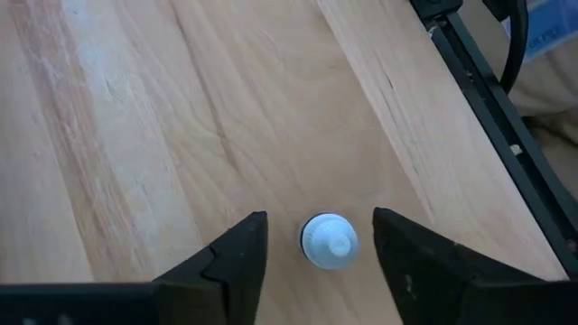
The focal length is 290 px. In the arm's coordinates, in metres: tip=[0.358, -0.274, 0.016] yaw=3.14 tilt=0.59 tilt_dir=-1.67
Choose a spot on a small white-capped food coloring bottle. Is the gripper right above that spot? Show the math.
Small white-capped food coloring bottle: pixel (329, 241)
Where the gripper would land: (318, 216)
Error right in the image ≈ 0.000 m
Error up in the image ≈ -0.009 m
Image right, in the arm's axes = (cos(yaw), sin(yaw)) = (cos(3.14), sin(3.14)) = (-1.000, 0.002)
Image up, in the arm's axes = (-sin(yaw), cos(yaw)) = (-0.002, -1.000)
Move = error right × image right + error up × image up = 0.000 × (-1.000, 0.002) + (-0.009) × (-0.002, -1.000) = (0.000, 0.009) m
New position = tip + move = (0.358, -0.274) + (0.000, 0.009) = (0.358, -0.265) m
Length of the move = √(0.000² + 0.009²) = 0.009 m
Lined up (within 0.02 m)? 0.009 < 0.02, so yes
